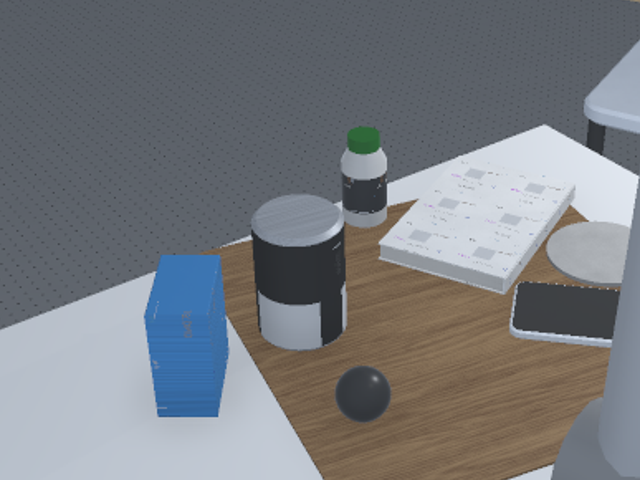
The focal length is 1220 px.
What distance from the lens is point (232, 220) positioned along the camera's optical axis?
2.516 metres

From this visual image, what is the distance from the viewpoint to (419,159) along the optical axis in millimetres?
2707

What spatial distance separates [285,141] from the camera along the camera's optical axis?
2.796 metres

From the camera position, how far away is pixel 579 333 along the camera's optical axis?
0.989 m

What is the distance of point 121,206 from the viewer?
101.51 inches

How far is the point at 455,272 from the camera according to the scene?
106.9 cm

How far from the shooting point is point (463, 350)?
989 millimetres

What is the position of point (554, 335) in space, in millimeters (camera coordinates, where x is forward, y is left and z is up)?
(989, -193, -78)

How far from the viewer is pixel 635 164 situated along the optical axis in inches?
104.77

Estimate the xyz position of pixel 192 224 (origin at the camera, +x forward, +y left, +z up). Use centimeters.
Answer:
(251.0, 26.1, 3.2)

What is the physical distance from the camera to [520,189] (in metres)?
1.165
